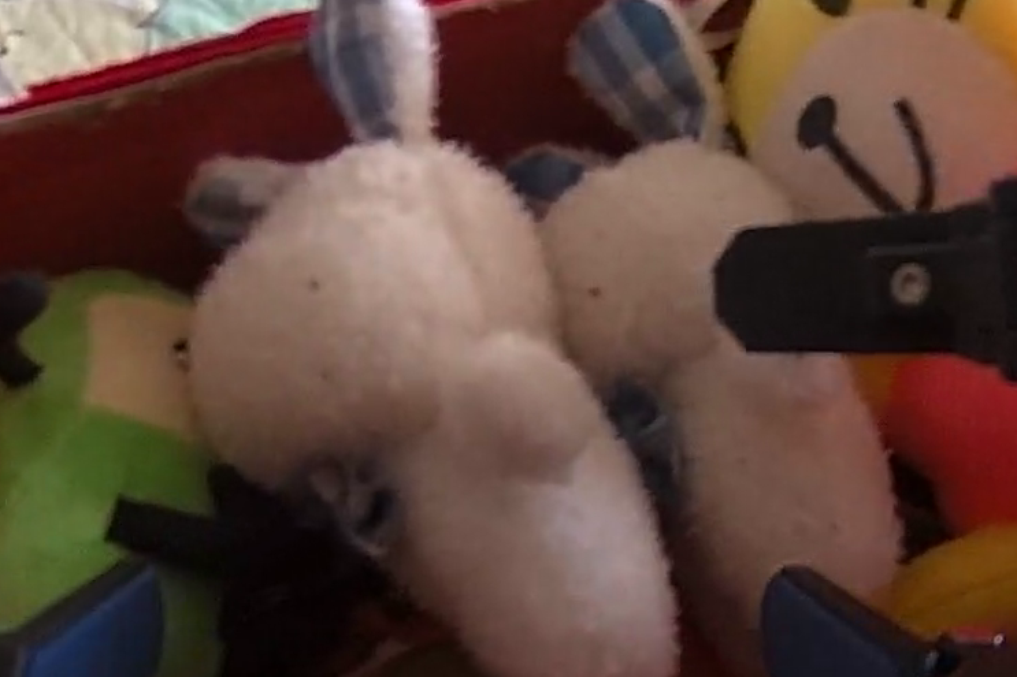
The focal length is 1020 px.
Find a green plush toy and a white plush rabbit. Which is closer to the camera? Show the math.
Green plush toy: at (78, 416), depth: about 18.8 cm
White plush rabbit: at (374, 342), depth: about 16.7 cm
Comparison: 16.7 < 18.8
Answer: white plush rabbit
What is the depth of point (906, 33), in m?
0.193
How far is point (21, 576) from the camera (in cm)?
16.4
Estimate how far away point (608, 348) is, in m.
0.198
